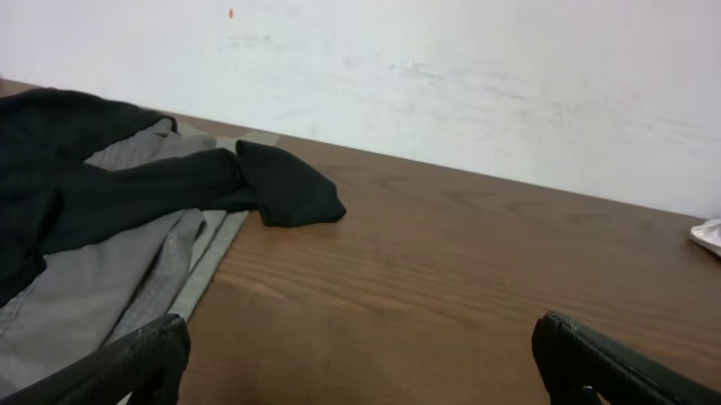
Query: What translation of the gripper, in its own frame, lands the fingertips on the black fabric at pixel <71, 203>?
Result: 23.4 cm left / 5.5 cm down / 18.9 cm forward
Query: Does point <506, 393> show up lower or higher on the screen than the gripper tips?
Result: lower
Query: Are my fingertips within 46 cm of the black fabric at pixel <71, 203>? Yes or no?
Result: yes
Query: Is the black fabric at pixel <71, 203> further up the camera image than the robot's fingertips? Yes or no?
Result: yes
